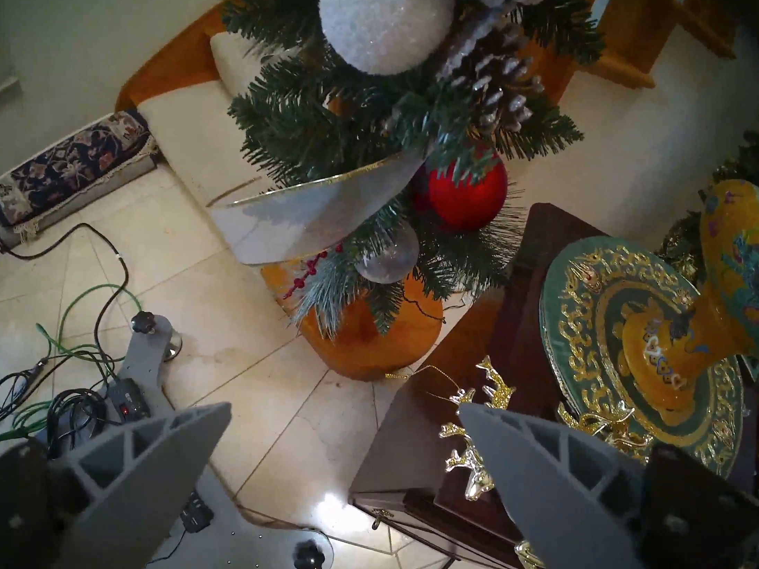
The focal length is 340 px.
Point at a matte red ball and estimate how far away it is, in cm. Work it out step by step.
Pixel: (467, 206)
Endpoints: (428, 200), (507, 194)
Span in the image = √((507 − 428)² + (200 − 194)²) = 79 px
Actual span ≈ 6.2 cm
Distance = focal length × actual span / span in the image = 340 × 6.2 / 79 = 26.7 cm
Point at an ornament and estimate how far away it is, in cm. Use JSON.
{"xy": [384, 25], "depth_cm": 13.6}
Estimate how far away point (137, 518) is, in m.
0.061
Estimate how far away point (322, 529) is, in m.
0.755
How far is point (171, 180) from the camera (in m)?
1.237
